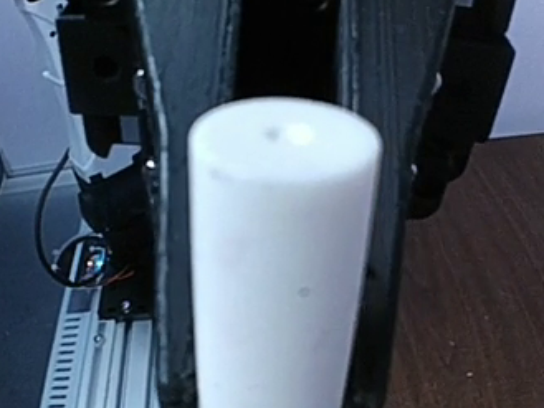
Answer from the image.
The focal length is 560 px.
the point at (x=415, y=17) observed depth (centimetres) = 8.4
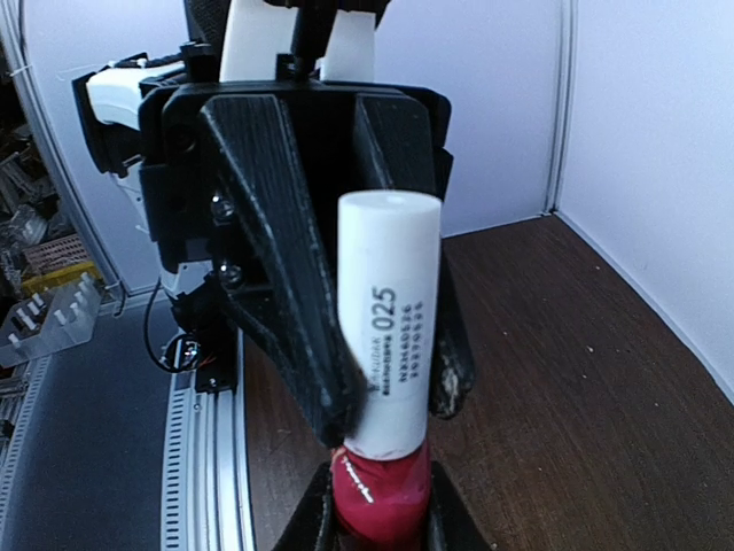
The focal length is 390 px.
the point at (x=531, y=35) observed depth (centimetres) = 62.2
